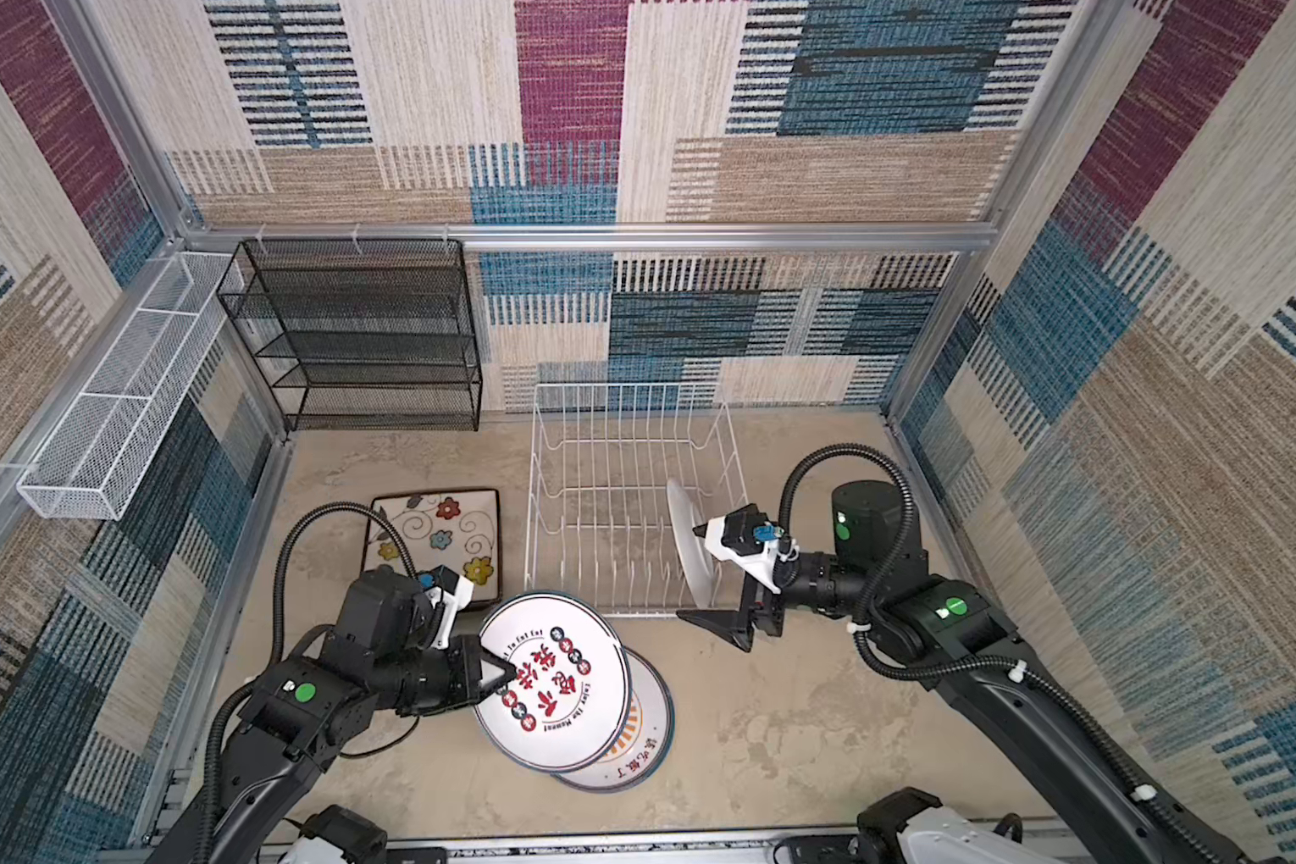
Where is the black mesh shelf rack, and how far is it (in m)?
(348, 335), 1.117 m
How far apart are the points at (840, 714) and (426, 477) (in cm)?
74.8
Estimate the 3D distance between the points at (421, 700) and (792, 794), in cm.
50.4
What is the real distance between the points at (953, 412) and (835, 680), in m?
0.519
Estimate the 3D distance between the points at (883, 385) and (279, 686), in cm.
116.0
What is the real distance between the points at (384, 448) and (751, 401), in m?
0.709
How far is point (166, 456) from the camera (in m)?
0.925
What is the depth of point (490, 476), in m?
1.145
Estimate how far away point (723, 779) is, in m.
0.821
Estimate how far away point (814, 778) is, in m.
0.821
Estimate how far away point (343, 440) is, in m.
1.208
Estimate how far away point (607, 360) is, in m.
1.174
